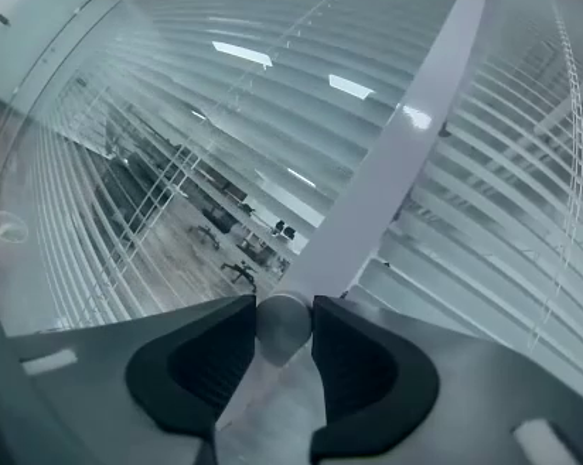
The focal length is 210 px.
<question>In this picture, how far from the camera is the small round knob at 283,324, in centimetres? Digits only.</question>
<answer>11.4</answer>
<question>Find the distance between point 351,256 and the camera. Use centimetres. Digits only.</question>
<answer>11.4</answer>
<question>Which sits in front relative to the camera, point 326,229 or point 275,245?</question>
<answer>point 326,229</answer>
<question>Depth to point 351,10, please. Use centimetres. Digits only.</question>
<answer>16.4</answer>
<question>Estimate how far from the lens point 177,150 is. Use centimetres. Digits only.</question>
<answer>18.8</answer>
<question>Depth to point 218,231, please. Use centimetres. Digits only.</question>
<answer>16.5</answer>
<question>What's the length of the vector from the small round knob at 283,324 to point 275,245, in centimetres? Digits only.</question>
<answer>5.6</answer>
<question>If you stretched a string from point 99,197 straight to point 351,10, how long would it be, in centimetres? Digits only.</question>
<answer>38.3</answer>
